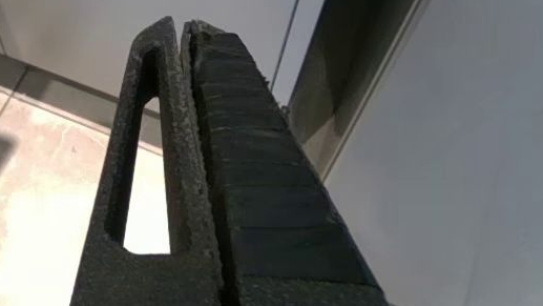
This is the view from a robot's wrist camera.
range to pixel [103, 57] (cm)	71
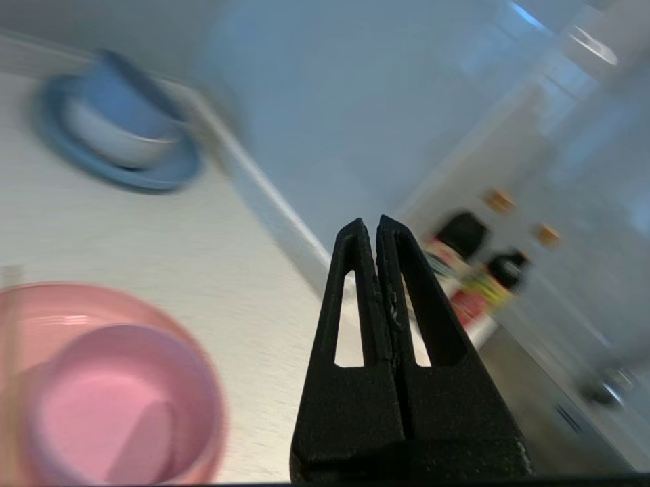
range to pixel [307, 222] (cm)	59
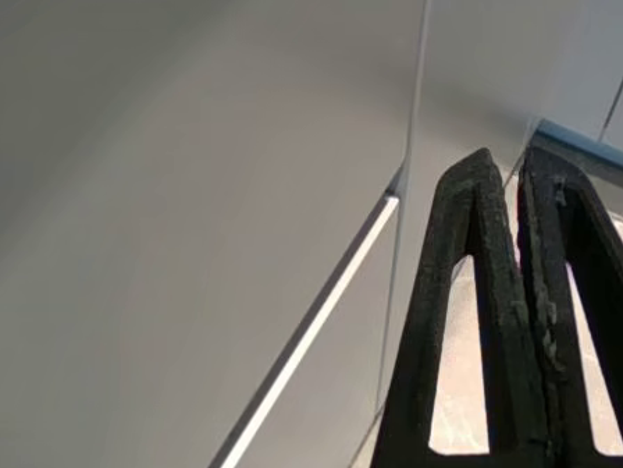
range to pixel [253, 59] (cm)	26
